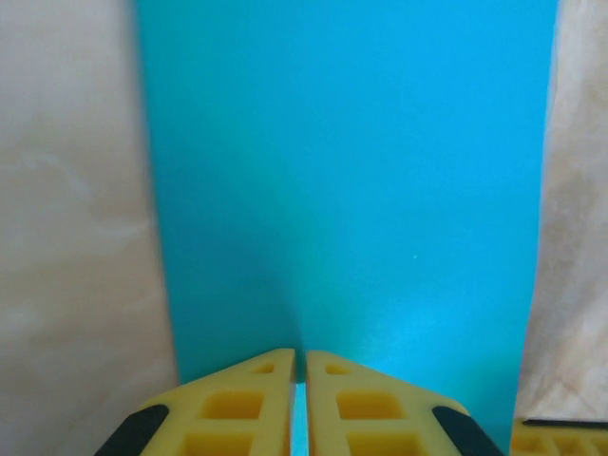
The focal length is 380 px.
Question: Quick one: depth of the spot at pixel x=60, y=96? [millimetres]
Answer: 56 mm.

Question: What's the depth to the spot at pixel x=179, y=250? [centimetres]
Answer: 7.2 cm.

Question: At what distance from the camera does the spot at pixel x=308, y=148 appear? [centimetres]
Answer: 8.1 cm.

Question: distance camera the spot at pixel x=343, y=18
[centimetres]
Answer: 7.7 cm.

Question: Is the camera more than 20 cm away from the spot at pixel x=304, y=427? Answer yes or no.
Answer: No.

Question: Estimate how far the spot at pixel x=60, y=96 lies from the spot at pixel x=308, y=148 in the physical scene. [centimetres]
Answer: 4.6 cm.

